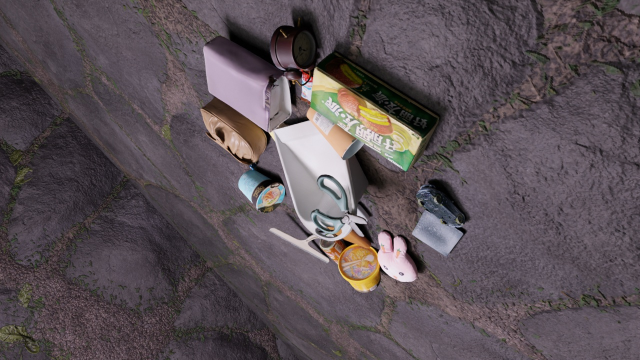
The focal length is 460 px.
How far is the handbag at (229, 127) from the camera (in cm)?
126.7
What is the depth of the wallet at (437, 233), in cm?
103.4
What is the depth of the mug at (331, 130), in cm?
94.7
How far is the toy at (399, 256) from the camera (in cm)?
121.1
